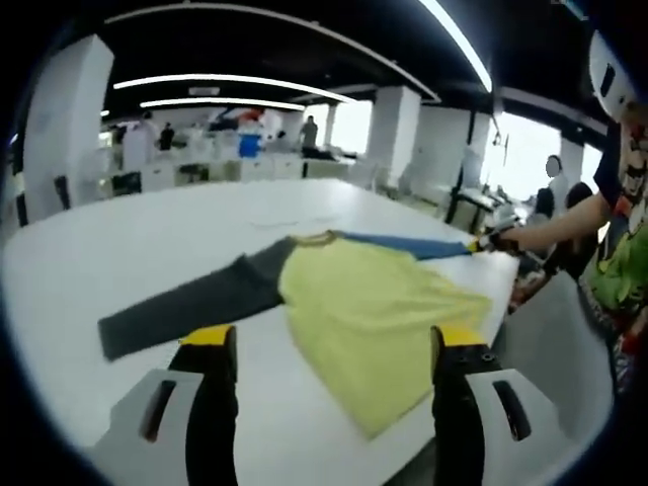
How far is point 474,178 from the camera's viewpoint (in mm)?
1031

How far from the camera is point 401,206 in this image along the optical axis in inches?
39.96

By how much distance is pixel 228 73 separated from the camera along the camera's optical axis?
3.288 meters

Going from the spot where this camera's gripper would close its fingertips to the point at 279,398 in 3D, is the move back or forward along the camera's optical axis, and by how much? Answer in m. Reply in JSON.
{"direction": "forward", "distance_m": 0.055}

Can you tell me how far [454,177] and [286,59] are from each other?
4.341 metres

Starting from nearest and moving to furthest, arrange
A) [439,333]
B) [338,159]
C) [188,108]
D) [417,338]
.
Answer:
[439,333], [417,338], [338,159], [188,108]

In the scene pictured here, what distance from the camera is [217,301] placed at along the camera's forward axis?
0.295 meters

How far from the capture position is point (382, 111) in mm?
4097

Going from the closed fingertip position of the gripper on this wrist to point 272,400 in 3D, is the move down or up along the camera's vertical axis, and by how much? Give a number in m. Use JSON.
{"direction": "down", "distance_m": 0.121}

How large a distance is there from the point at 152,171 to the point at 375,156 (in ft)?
13.788

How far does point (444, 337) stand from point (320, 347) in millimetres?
199

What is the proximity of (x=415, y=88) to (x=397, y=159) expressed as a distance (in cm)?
179.4

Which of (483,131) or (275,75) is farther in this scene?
(275,75)

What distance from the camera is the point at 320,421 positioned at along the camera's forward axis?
16.1cm

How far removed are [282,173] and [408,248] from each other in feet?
7.557

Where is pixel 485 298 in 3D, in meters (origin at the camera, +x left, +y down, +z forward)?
(-0.340, 0.131, 0.376)

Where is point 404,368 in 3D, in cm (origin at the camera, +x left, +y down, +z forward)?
(-9.3, 16.6, 23.1)

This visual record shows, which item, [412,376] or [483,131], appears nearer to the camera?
[412,376]

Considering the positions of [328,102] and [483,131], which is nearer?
[483,131]

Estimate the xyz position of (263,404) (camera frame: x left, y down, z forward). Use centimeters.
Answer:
(7.2, 17.3, 16.8)

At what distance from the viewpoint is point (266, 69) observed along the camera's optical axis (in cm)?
353.2

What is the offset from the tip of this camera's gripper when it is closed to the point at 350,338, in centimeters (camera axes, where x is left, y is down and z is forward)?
(-2.8, 8.6, 14.8)

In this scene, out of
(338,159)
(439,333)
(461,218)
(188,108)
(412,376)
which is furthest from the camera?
(188,108)

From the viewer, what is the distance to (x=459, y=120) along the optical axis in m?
3.688

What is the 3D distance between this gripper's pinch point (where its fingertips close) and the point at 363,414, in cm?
14.8

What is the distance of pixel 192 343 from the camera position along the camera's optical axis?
7.9cm

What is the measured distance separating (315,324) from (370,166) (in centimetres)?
282.4
